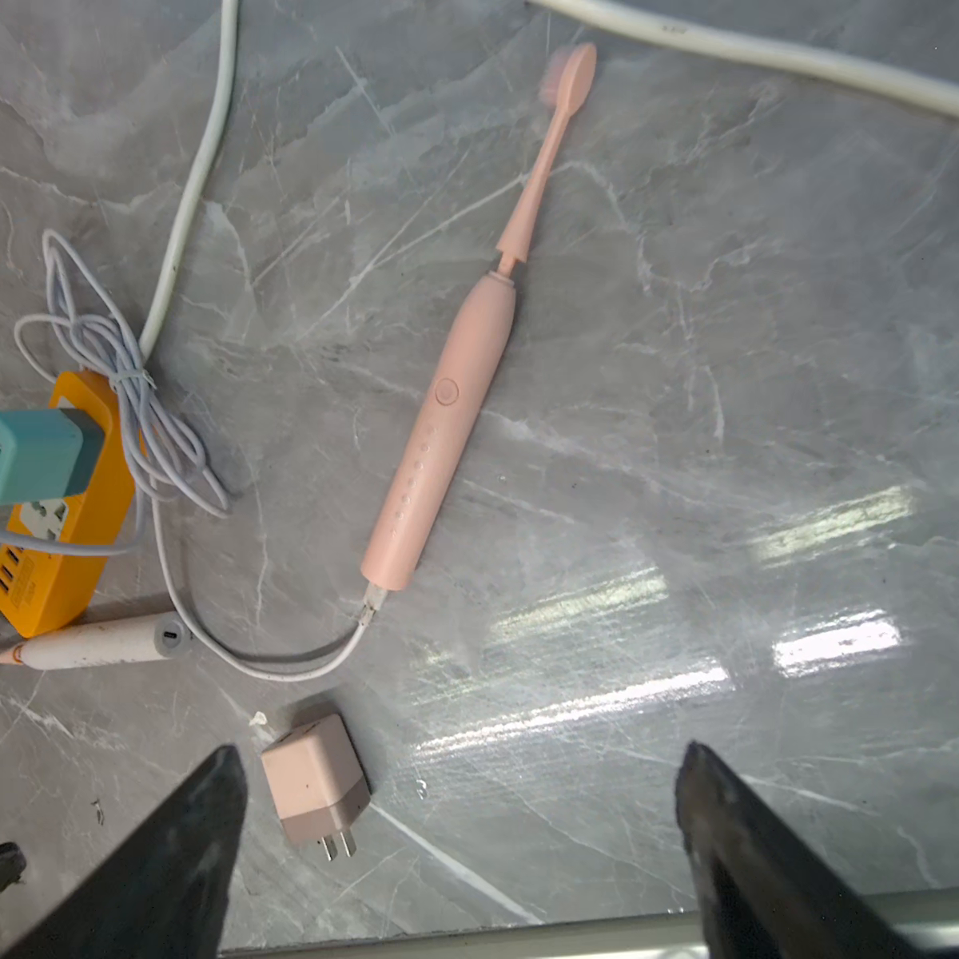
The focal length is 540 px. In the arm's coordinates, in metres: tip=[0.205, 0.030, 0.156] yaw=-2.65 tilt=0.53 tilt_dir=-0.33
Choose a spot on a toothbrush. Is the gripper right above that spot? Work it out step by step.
Toothbrush: at (486, 317)
Going straight down, the gripper lands at: (591, 567)
Error right in the image: about -0.043 m
Error up in the image: about 0.098 m
Image right, in the arm's axes = (cos(yaw), sin(yaw)) = (cos(-2.65), sin(-2.65)) = (-0.882, -0.472)
Image up, in the arm's axes = (-sin(yaw), cos(yaw)) = (0.472, -0.882)
Move = error right * image right + error up * image up = -0.043 * (-0.882, -0.472) + 0.098 * (0.472, -0.882) = (0.084, -0.066) m
Goal = tip + move = (0.205, 0.030) + (0.084, -0.066) = (0.289, -0.036) m
Length of the move = sqrt(0.084^2 + (-0.066)^2) = 0.107 m
Lined up (within 0.02 m)? 0.107 >= 0.02, so no
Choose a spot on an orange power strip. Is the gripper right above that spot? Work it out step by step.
Orange power strip: at (38, 584)
Going straight down, the gripper lands at: (591, 567)
Error right in the image: about -0.325 m
Error up in the image: about -0.037 m
Image right, in the arm's axes = (cos(yaw), sin(yaw)) = (cos(-2.65), sin(-2.65)) = (-0.882, -0.472)
Image up, in the arm's axes = (-sin(yaw), cos(yaw)) = (0.472, -0.882)
Move = error right * image right + error up * image up = -0.325 * (-0.882, -0.472) + (-0.037) * (0.472, -0.882) = (0.269, 0.186) m
Goal = tip + move = (0.205, 0.030) + (0.269, 0.186) = (0.474, 0.216) m
Length of the move = sqrt(0.269^2 + 0.186^2) = 0.327 m
Lined up (within 0.02 m)? 0.327 >= 0.02, so no
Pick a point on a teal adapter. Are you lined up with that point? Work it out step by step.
Teal adapter: at (38, 447)
Going straight down, the gripper lands at: (591, 567)
Error right in the image: about -0.259 m
Error up in the image: about 0.043 m
Image right, in the arm's axes = (cos(yaw), sin(yaw)) = (cos(-2.65), sin(-2.65)) = (-0.882, -0.472)
Image up, in the arm's axes = (-sin(yaw), cos(yaw)) = (0.472, -0.882)
Move = error right * image right + error up * image up = -0.259 * (-0.882, -0.472) + 0.043 * (0.472, -0.882) = (0.249, 0.084) m
Goal = tip + move = (0.205, 0.030) + (0.249, 0.084) = (0.454, 0.114) m
Length of the move = sqrt(0.249^2 + 0.084^2) = 0.263 m
Lined up (within 0.02 m)? 0.263 >= 0.02, so no
